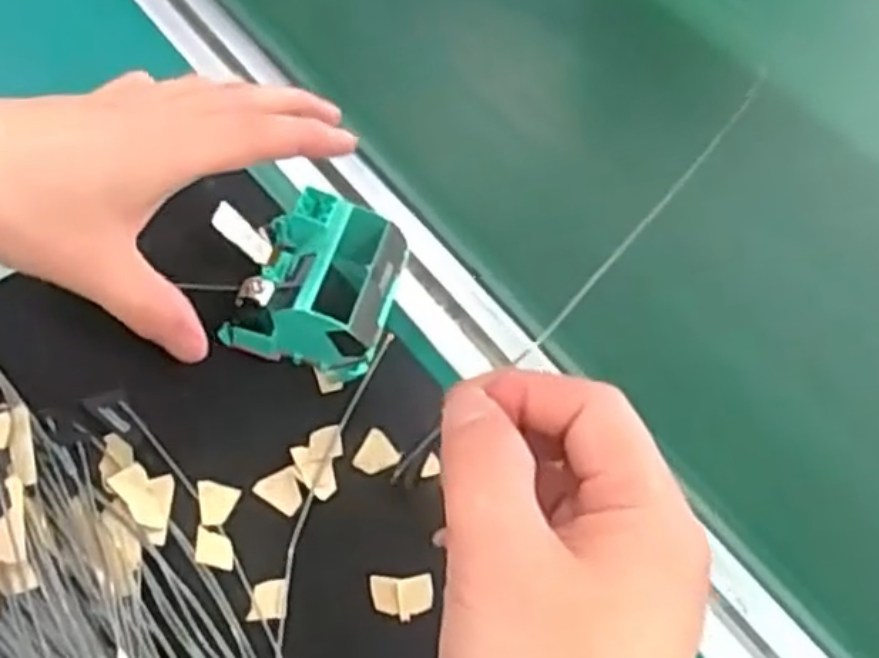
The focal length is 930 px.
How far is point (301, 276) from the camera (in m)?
0.374
